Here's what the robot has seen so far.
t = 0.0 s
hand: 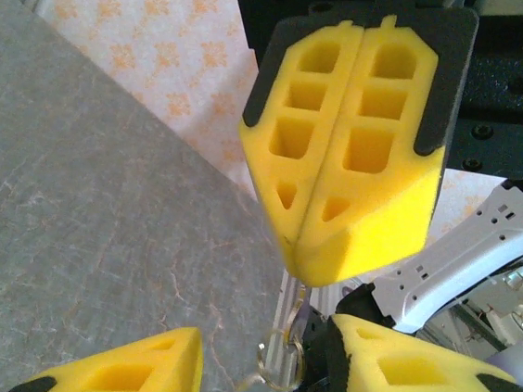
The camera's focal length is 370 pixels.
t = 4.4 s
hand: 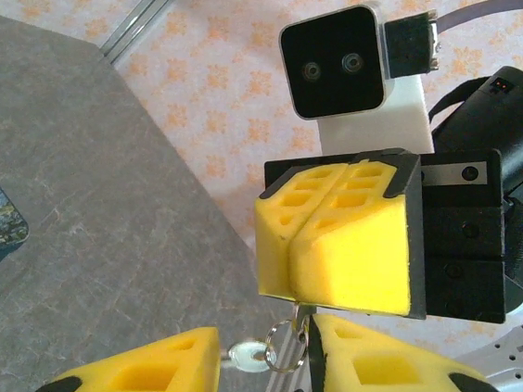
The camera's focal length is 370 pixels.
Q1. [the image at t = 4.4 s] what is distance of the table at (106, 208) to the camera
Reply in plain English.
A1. Looks like 0.490 m.

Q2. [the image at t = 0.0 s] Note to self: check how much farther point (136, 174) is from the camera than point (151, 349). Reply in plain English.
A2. 0.463 m.

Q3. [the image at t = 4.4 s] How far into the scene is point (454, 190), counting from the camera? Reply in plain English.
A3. Point (454, 190) sits about 0.151 m away.

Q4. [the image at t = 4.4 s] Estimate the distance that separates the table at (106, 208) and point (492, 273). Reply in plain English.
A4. roughly 0.462 m

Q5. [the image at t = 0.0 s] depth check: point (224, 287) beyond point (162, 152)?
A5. no

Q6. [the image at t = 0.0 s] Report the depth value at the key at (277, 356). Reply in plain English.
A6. Depth: 0.472 m.

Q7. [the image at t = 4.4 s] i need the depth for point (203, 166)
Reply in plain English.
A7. Approximately 0.803 m.

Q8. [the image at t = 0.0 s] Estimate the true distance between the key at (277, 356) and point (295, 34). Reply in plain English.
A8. Around 0.450 m.

